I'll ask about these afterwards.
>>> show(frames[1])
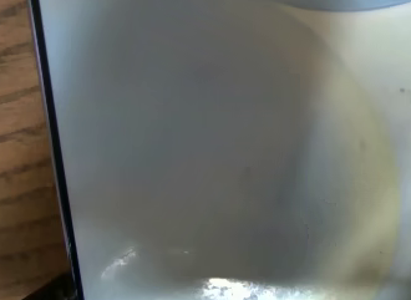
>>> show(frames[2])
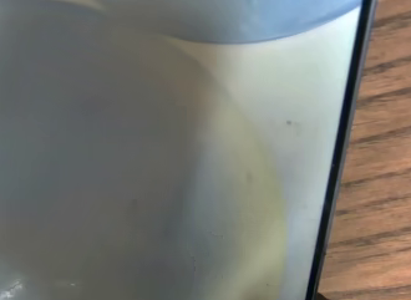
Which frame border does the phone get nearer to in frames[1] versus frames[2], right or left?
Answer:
Right.
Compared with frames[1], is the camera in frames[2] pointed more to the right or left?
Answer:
Right.
